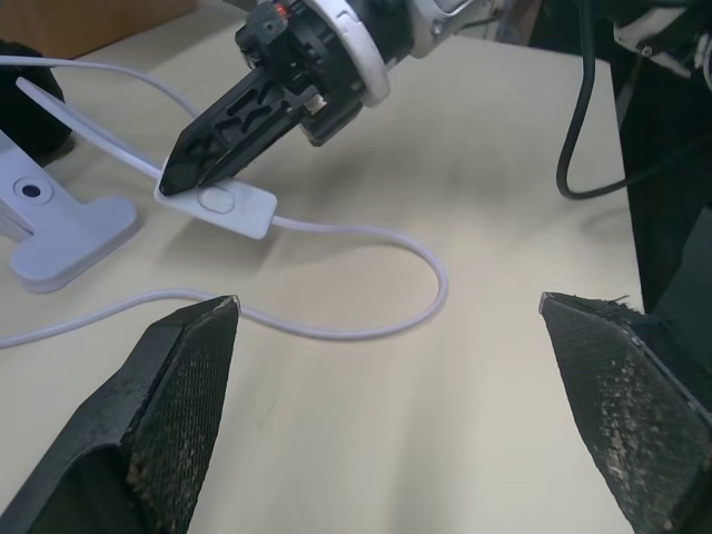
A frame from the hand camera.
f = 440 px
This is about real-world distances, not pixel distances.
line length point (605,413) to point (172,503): 7.3cm
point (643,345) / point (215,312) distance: 7.6cm
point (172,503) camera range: 6.6cm
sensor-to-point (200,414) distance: 7.7cm
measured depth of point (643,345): 6.7cm
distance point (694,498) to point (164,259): 24.5cm
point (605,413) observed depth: 7.6cm
